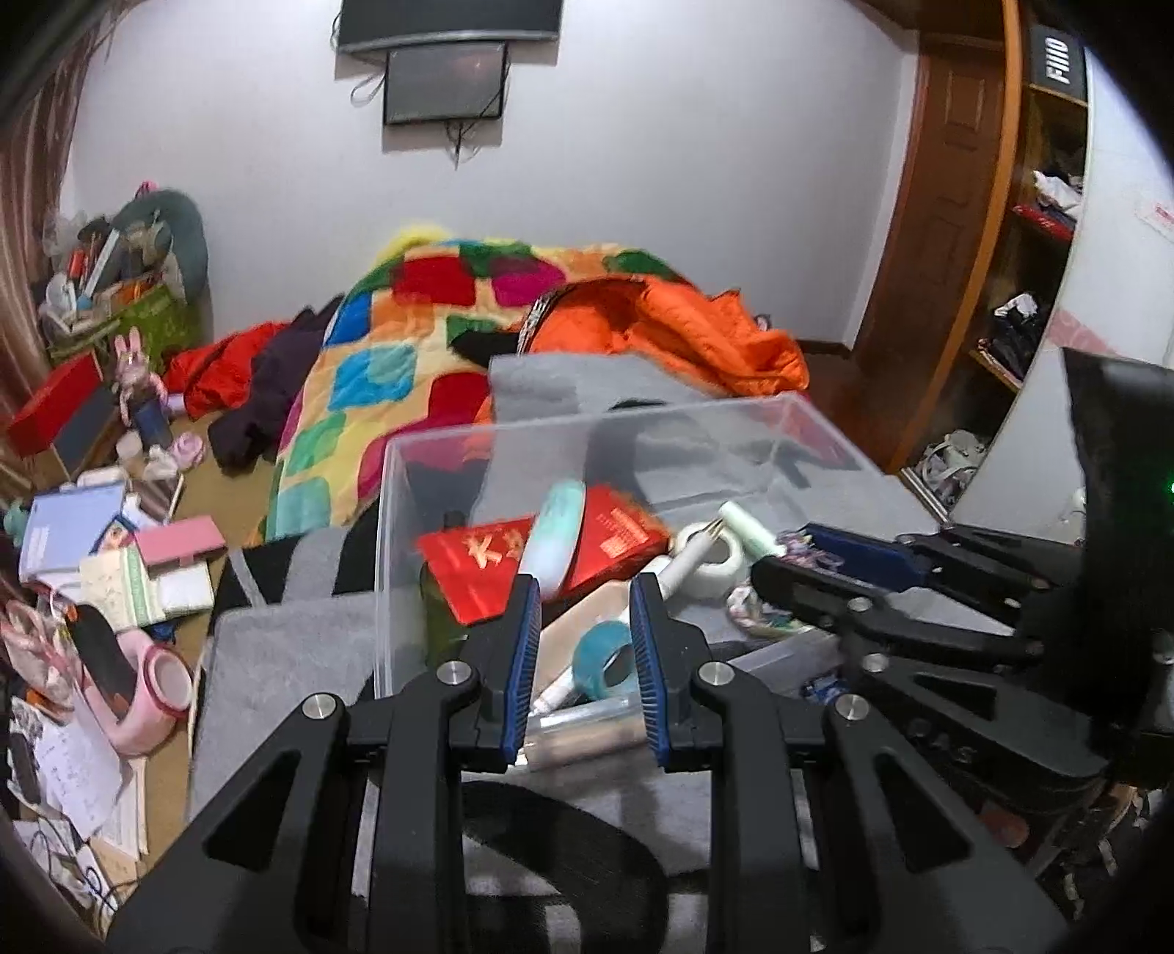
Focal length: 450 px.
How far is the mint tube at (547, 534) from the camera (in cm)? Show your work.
True span ≈ 2.4 cm
Edges: (530, 529), (577, 545)
Span in pixels = √((577 - 530)² + (545 - 529)²) = 50 px
Depth = focal length × true span / span in pixels = 450 × 2.4 / 50 = 21.6 cm
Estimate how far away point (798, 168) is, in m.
1.50
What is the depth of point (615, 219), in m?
1.55
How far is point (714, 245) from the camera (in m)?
1.72
